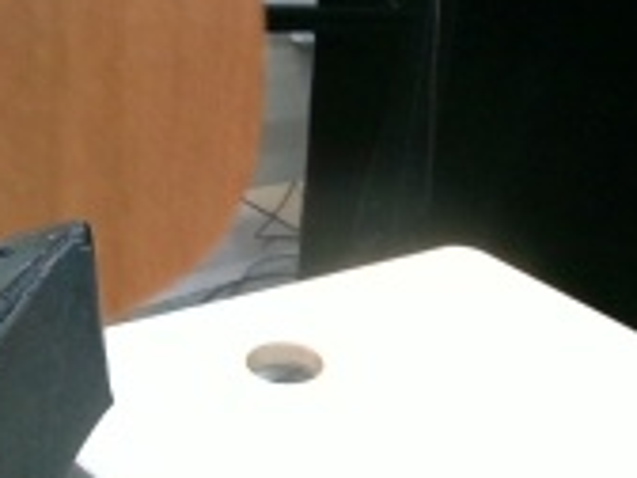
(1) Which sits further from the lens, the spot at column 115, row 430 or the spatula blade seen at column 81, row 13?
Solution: The farther one is the spot at column 115, row 430.
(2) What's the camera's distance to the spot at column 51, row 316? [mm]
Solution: About 88 mm.
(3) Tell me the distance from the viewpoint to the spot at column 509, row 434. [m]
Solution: It's 0.467 m away.
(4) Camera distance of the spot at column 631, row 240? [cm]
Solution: Close to 131.3 cm.
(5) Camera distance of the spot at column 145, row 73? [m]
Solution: Close to 0.143 m.
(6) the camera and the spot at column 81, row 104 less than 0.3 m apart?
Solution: yes
